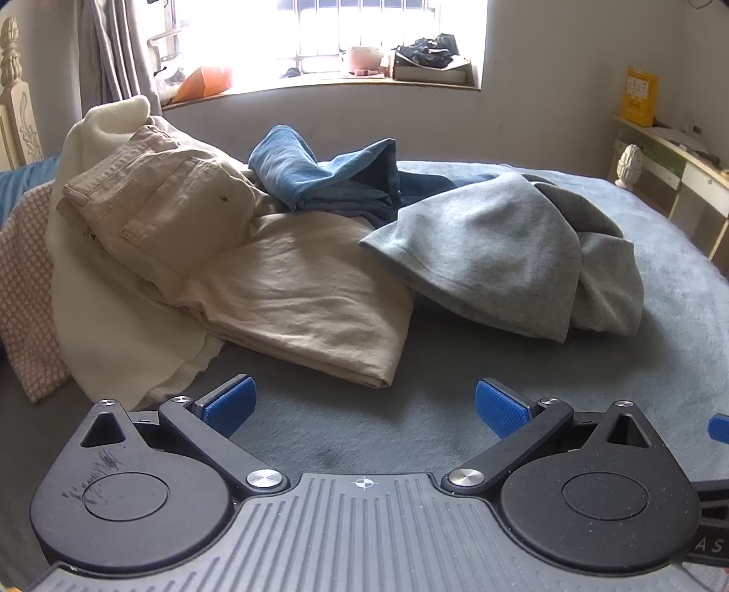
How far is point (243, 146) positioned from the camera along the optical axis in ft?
4.396

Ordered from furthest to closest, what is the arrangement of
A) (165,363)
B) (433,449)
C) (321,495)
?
(165,363)
(433,449)
(321,495)

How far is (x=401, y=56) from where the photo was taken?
1.234 metres

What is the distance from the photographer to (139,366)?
0.301 meters

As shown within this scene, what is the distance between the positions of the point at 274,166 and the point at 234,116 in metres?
1.129

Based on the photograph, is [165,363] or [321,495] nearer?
[321,495]

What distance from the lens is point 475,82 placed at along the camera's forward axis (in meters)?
1.265

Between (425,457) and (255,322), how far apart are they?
0.692 ft

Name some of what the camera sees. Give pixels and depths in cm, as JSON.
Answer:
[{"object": "bed", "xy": [455, 438], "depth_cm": 27.8}]

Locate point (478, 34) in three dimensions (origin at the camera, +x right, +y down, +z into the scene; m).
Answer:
(0.488, -1.170, 1.116)

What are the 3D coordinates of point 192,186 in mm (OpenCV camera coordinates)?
(-204, -131, 344)

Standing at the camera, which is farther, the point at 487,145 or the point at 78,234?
the point at 487,145

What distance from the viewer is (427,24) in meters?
1.533

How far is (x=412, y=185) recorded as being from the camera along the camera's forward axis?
0.552 m

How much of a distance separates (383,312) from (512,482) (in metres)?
0.288

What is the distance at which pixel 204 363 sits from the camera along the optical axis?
0.334m

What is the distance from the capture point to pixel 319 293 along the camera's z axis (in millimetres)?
345

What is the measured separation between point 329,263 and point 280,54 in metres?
1.979
